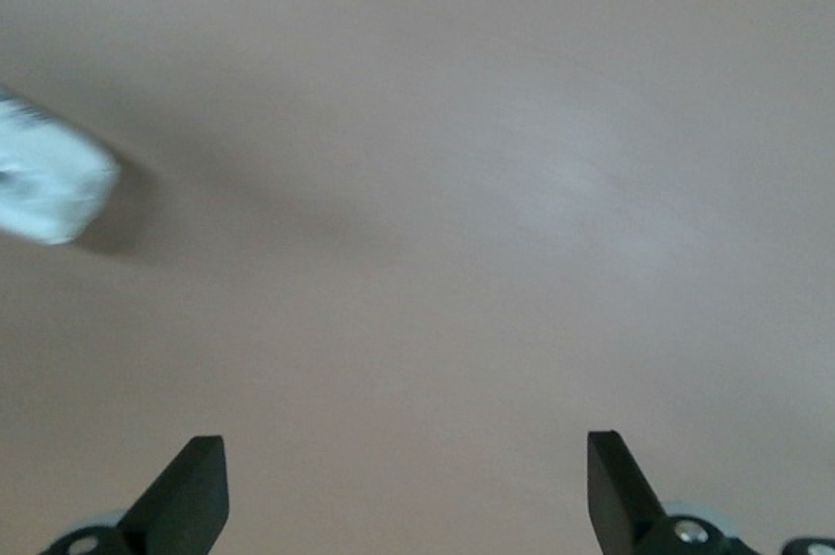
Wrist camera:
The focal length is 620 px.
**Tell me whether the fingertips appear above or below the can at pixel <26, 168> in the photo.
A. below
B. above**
A

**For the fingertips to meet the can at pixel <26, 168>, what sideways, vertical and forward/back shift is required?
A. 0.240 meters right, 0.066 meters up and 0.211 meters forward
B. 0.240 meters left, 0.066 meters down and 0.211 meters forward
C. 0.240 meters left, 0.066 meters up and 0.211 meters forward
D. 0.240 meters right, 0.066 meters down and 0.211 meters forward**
C

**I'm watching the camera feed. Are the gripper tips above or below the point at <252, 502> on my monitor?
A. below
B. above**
B

